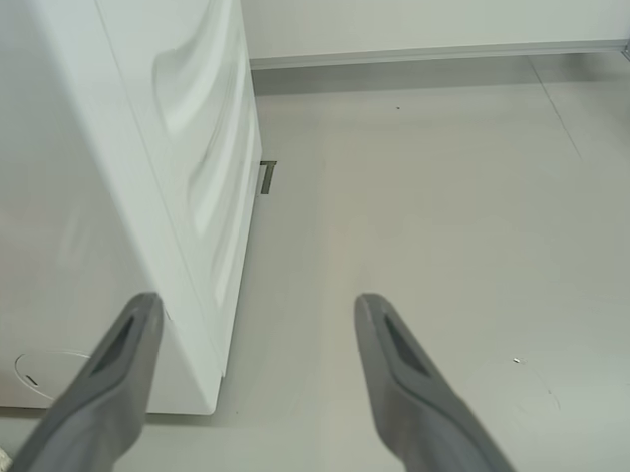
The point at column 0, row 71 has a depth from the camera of 18.7cm.
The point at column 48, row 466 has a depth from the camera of 5.7cm.
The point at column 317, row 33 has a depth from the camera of 77.9cm.
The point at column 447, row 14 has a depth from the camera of 76.0cm.
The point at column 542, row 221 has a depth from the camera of 62.3cm.
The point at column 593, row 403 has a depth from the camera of 45.4cm.
